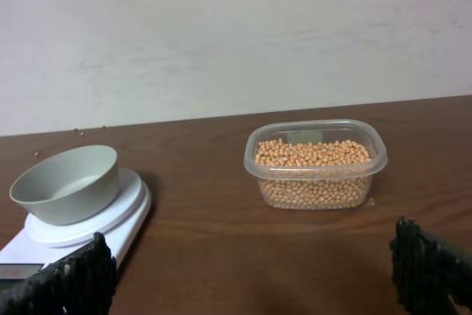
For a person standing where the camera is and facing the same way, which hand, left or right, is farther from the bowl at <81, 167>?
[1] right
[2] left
[1] right
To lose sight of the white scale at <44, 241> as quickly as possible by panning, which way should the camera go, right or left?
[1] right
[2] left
[1] right
